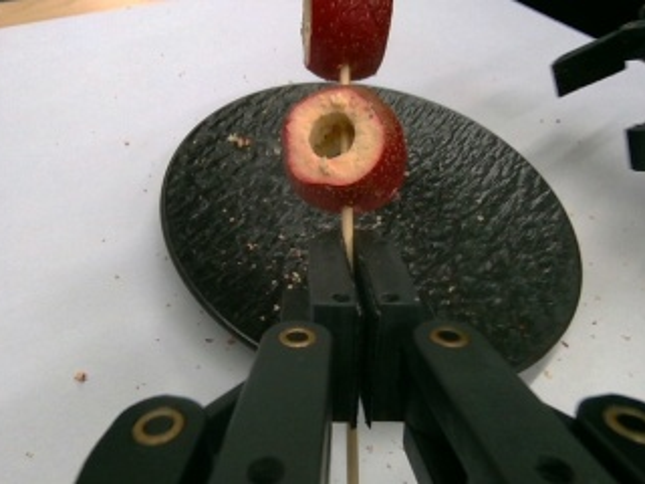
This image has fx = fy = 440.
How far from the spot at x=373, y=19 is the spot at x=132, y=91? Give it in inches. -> 9.3
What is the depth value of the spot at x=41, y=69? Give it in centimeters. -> 28.9
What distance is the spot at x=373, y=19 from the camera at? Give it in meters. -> 0.104
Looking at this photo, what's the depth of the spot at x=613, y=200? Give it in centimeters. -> 29.0
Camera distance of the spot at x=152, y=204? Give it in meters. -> 0.226
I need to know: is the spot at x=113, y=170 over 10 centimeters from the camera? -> Yes.
